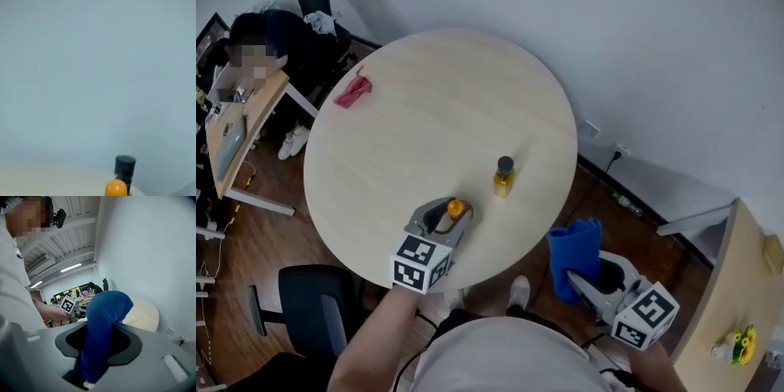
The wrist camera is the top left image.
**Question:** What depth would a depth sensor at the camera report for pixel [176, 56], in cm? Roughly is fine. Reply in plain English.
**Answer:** It's 74 centimeters away.

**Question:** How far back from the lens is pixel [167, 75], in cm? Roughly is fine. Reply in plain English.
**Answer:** It's roughly 74 centimeters from the lens.

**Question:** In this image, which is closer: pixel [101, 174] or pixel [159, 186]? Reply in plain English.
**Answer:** Pixel [101, 174] is closer.

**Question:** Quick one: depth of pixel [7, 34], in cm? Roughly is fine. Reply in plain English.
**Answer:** Roughly 81 centimeters.

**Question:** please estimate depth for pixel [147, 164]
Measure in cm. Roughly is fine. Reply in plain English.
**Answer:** 71 centimeters.

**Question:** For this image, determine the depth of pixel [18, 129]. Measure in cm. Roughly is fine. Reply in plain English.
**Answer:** 76 centimeters.

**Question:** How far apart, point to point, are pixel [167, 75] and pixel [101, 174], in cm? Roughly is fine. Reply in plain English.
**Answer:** Roughly 65 centimeters in a straight line.

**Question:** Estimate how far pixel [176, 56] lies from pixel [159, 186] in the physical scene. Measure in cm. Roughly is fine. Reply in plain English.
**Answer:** That's roughly 83 centimeters.

